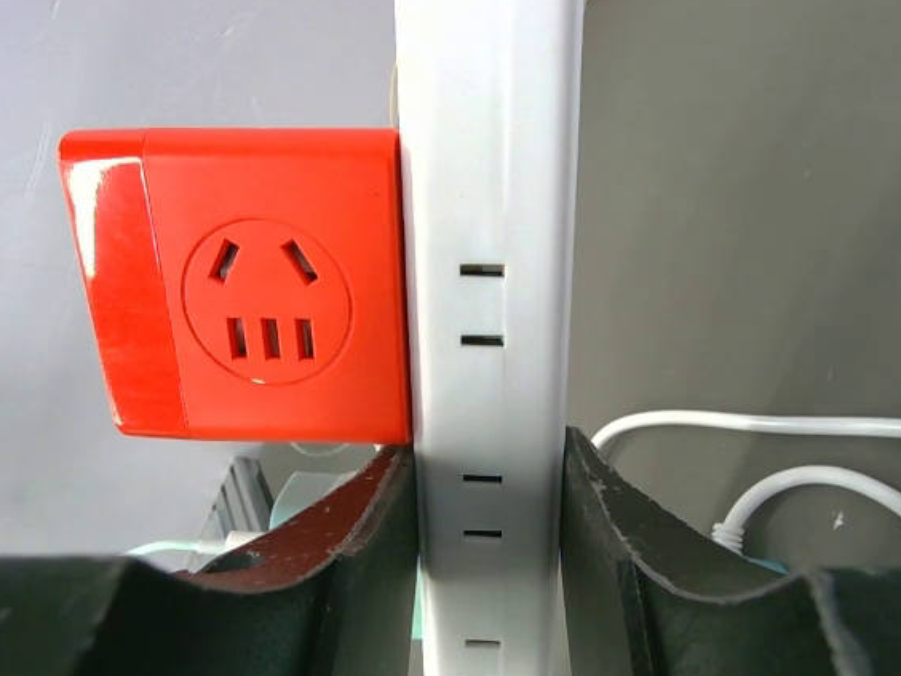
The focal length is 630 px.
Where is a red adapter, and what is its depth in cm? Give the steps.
Position in the image: (240, 251)
Edge pixels: (87, 286), (403, 286)
Apparent size = 403 - 87 = 316 px
Physical size ≈ 6.0 cm
Distance from the camera = focal length * physical size / apparent size = 630 * 6.0 / 316 = 12.0 cm
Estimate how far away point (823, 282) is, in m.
0.270
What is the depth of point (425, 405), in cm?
11.9
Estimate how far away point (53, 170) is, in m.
0.603
